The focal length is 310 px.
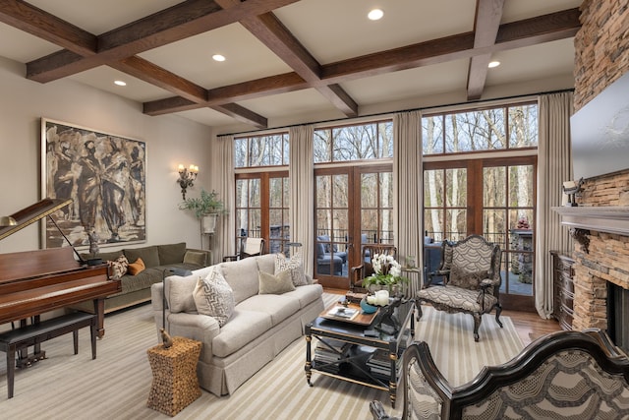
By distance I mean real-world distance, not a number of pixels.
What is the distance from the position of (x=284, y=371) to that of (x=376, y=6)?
11.4 ft

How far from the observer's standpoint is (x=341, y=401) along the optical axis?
96.0 inches

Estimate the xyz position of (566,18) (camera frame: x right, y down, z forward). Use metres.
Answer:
(2.35, -1.79, 2.85)

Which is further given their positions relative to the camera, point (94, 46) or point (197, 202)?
point (197, 202)

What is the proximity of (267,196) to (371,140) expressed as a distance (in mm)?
2459

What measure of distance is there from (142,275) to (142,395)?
2.53 metres

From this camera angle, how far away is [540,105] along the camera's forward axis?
169 inches

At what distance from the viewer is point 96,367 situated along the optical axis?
9.66 feet

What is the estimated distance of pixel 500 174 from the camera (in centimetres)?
464

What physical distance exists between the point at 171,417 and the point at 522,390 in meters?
2.33

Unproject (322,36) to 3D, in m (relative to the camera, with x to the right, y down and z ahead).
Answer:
(0.09, -1.84, 3.25)

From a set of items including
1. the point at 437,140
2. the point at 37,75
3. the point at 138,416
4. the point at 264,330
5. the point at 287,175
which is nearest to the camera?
the point at 138,416

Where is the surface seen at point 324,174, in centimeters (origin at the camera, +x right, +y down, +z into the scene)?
(20, -68, 590)

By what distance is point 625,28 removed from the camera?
7.07ft

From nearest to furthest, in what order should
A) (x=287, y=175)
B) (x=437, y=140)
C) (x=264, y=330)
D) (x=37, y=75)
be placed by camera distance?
(x=264, y=330), (x=37, y=75), (x=437, y=140), (x=287, y=175)

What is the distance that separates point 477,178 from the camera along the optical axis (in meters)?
4.76

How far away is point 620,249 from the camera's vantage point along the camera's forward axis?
93.0 inches

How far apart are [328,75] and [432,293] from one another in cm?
306

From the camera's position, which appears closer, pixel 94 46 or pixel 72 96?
pixel 94 46

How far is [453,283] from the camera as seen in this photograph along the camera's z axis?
4250 millimetres

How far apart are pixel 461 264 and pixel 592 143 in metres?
2.16

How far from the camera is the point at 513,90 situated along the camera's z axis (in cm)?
446

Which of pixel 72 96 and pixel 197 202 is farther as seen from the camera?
pixel 197 202
